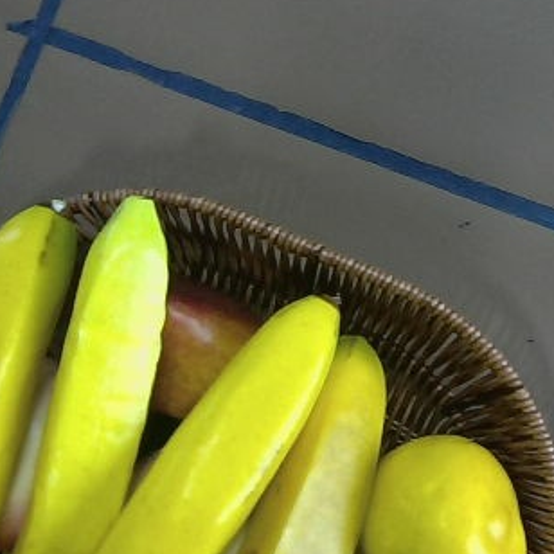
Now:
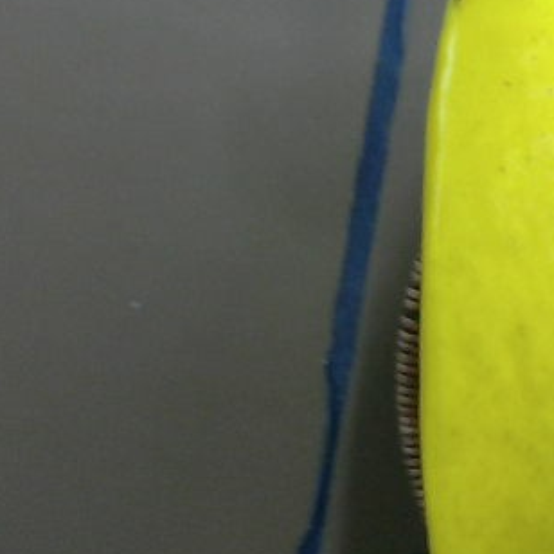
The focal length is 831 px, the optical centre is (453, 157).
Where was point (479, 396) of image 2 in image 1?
moved
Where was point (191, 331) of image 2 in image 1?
out of view
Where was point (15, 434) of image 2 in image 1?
out of view
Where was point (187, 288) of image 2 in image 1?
out of view
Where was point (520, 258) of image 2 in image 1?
moved
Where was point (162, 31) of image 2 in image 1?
out of view
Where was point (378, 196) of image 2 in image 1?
out of view
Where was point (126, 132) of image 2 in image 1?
out of view
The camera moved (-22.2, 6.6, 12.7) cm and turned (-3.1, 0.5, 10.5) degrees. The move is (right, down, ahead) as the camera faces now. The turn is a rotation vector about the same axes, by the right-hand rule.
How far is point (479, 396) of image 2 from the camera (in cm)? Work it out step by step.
Match in image 1: it moved, so can't triangulate
Depth ~ 13.0 cm
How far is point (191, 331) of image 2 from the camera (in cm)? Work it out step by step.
Match in image 1: out of view, so can't triangulate
Depth ~ 30.5 cm
